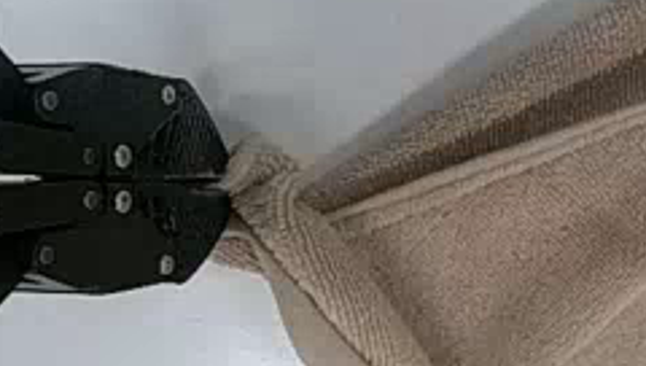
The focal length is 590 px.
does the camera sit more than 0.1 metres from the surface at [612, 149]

yes

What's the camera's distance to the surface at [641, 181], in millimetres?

approximately 223 millimetres

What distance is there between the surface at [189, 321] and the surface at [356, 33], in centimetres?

approximately 14.2 centimetres

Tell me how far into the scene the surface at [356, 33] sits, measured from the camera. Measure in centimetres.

approximately 23.6 centimetres

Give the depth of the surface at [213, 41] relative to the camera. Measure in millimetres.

approximately 241 millimetres

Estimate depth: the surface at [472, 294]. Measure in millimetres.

approximately 247 millimetres

